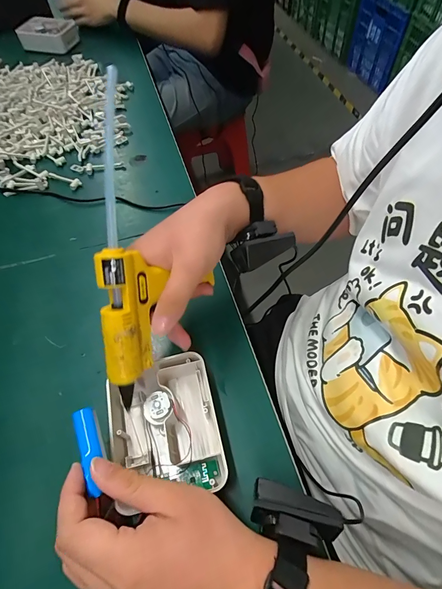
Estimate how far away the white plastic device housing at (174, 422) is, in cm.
31.6
